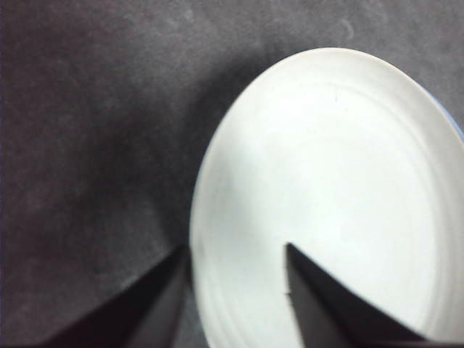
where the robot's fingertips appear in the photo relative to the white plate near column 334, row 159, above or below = below
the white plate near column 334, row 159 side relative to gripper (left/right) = right
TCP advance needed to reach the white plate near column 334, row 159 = 8.3cm
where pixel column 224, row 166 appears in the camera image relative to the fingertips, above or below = above
